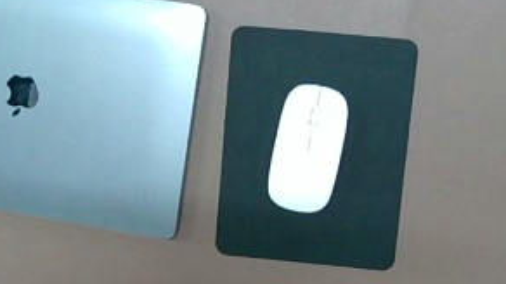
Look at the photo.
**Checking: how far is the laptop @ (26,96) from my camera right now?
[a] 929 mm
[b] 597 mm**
[b] 597 mm

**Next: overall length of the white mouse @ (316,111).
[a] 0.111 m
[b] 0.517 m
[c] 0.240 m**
[a] 0.111 m

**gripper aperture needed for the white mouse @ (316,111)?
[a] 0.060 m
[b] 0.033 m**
[a] 0.060 m

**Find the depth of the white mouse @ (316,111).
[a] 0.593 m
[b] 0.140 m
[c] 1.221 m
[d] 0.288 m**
[a] 0.593 m

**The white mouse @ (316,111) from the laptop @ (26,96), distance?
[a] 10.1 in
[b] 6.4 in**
[a] 10.1 in

